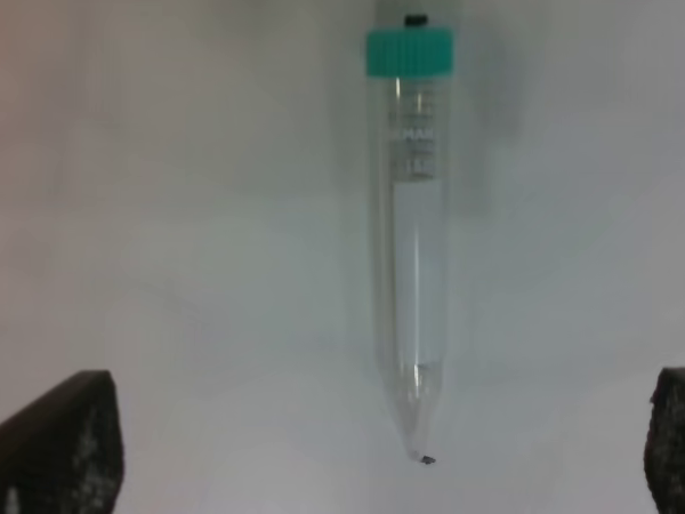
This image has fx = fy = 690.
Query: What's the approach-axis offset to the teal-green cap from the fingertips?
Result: 0.076 meters
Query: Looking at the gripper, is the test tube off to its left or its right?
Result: right
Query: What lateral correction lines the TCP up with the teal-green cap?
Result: 0.008 meters to the right
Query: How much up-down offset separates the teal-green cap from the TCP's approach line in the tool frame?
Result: 0.053 meters up
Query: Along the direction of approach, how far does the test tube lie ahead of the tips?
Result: 0.082 meters
